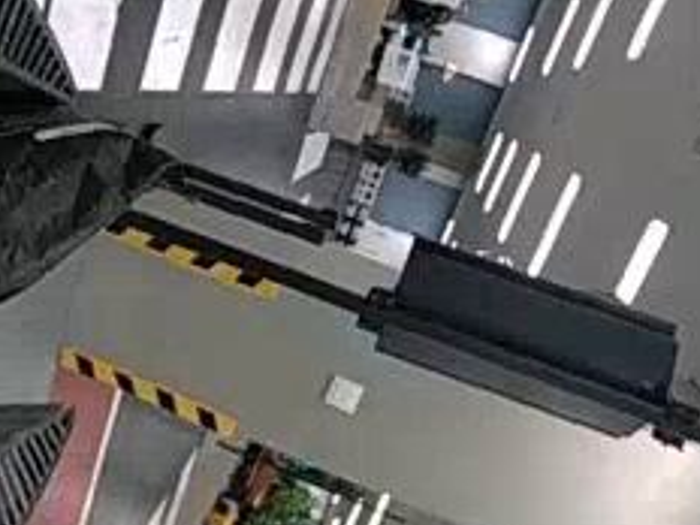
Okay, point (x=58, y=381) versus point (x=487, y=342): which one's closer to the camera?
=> Point (x=487, y=342), I think.
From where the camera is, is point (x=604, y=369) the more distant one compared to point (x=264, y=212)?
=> No
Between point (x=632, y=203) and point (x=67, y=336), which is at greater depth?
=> Point (x=632, y=203).
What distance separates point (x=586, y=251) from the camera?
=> About 5.29 m.
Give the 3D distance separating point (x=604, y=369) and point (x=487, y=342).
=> Straight line: 0.30 m.
